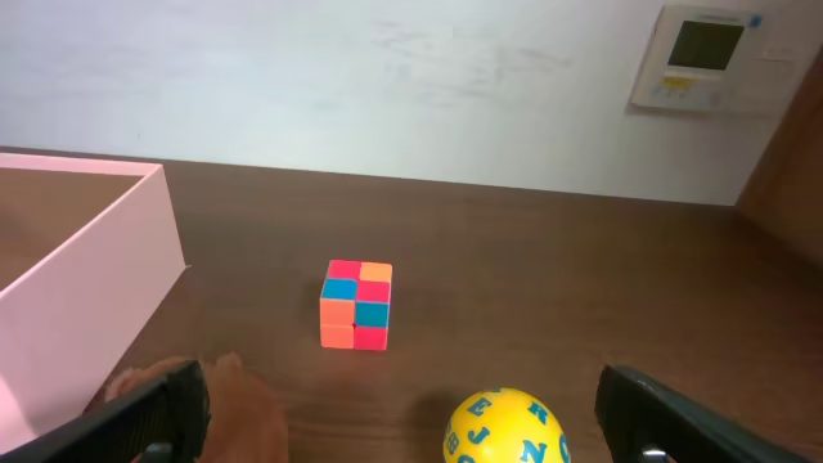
Question: Which way do you tap the yellow letter ball, right or left in this view, to close the gap between it and the colour cube at (355, 297)?
Answer: left

Question: Starting at the colour cube at (355, 297) and applying the offset to the yellow letter ball twice, on which side of the yellow letter ball do you land, right or left?
Answer: right

Question: Suppose you skip the colour cube at (355, 297) except when it is farther from the camera than the yellow letter ball. Do you skip the colour cube at (355, 297)?
Answer: no

